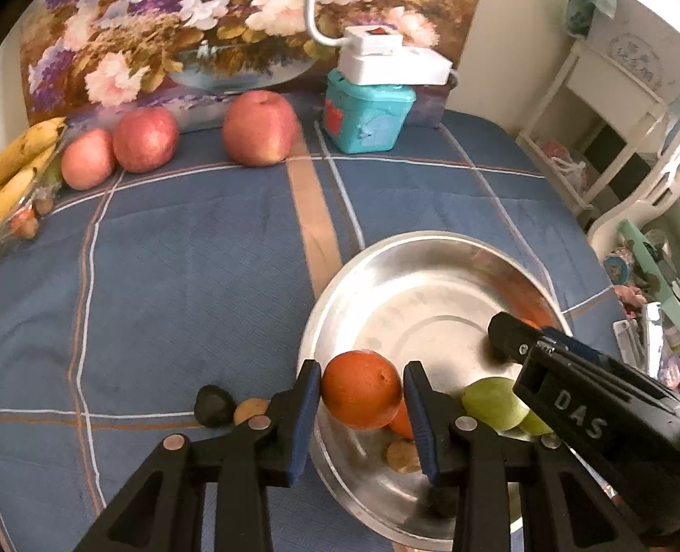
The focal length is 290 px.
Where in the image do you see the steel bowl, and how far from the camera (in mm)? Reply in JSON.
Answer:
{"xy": [354, 289], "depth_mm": 197}

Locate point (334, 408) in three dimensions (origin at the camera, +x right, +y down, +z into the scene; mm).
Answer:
(-3, 53, 107)

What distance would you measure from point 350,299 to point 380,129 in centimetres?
20.6

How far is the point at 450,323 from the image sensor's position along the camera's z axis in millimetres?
221

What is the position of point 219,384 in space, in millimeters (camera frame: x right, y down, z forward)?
(-80, 69, 169)

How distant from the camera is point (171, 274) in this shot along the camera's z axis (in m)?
0.199

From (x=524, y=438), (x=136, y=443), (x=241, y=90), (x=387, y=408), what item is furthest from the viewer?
(x=241, y=90)

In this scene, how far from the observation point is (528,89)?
0.407 metres

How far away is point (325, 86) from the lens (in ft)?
1.011

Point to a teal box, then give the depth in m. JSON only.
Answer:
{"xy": [366, 114], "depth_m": 0.265}

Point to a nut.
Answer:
[250, 410]

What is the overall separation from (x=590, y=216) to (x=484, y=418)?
49.7 cm

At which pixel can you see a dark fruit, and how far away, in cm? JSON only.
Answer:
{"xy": [213, 405], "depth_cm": 14.7}

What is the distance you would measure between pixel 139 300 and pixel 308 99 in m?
0.296

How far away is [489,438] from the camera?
0.061 meters

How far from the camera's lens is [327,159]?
29.5cm

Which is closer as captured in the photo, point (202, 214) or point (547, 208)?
point (202, 214)

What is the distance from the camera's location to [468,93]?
42.6cm

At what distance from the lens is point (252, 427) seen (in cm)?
7.2

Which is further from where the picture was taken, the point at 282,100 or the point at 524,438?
the point at 282,100

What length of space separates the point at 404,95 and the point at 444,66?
2.49 inches
